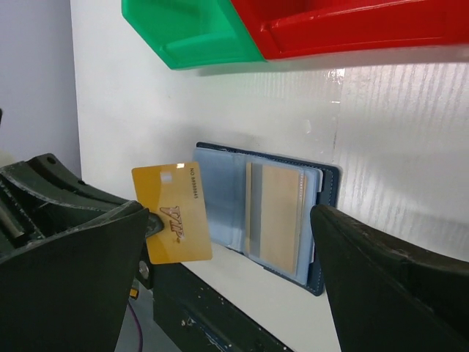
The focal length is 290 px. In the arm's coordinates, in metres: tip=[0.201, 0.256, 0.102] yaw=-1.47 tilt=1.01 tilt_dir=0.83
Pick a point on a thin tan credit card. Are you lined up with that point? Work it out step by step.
Thin tan credit card: at (168, 190)
Spot straight below the gripper: (317, 184)
Gap right in the image ≈ -0.090 m
Gap up in the image ≈ -0.009 m
Image right, in the arm's axes = (cos(yaw), sin(yaw)) = (cos(-1.47), sin(-1.47)) = (0.101, -0.995)
Image up, in the arm's axes = (-sin(yaw), cos(yaw)) = (0.995, 0.101)
Move = gap right × image right + gap up × image up = -0.090 × (0.101, -0.995) + (-0.009) × (0.995, 0.101) = (-0.018, 0.089) m
Target = tip + move = (0.201, 0.256) + (-0.018, 0.089) = (0.183, 0.345) m
Length of the move = √((-0.018)² + 0.089²) = 0.091 m
Lined up (within 0.02 m)? 0.091 ≥ 0.02, so no
